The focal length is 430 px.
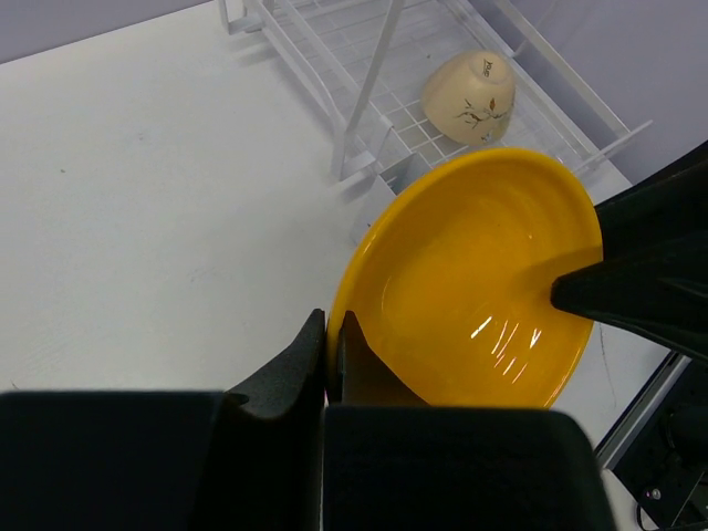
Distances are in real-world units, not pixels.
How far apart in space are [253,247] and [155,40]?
0.28 m

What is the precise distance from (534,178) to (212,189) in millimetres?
369

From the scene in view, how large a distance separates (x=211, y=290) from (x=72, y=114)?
9.42 inches

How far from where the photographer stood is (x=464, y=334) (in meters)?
0.19

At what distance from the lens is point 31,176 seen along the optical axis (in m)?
0.41

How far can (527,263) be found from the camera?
184 millimetres

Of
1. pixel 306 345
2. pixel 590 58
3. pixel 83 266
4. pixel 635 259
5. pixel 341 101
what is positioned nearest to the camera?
pixel 306 345

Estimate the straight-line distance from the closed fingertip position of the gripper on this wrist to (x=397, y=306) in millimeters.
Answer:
39

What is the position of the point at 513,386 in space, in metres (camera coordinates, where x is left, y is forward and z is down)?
(-0.072, 0.191, 0.052)

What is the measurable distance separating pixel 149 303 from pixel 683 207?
1.293ft

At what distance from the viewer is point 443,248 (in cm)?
17.9

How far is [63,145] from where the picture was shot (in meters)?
0.43

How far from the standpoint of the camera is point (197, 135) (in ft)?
1.54

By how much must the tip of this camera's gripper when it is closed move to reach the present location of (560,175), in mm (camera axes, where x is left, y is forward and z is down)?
(-79, 1, -50)

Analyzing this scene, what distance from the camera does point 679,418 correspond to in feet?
1.51

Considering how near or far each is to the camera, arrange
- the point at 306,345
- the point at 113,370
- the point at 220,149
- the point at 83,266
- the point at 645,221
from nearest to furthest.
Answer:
the point at 306,345, the point at 645,221, the point at 113,370, the point at 83,266, the point at 220,149

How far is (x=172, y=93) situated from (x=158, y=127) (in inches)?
1.93

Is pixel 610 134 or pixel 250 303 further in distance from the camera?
pixel 610 134

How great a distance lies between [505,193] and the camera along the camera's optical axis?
0.17m

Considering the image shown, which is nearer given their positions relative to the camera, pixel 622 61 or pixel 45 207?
pixel 45 207

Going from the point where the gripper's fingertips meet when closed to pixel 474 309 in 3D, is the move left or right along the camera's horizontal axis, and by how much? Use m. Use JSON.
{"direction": "right", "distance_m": 0.059}

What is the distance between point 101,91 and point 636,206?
50.8cm

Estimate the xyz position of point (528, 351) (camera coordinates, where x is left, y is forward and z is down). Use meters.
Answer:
(-0.079, 0.193, 0.037)

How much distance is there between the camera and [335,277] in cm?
45.3

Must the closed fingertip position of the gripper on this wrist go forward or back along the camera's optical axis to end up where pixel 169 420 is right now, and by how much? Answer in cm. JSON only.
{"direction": "back", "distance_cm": 11.7}

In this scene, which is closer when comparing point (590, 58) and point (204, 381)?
point (204, 381)

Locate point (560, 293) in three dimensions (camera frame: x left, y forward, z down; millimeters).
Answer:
(-79, 163, 10)
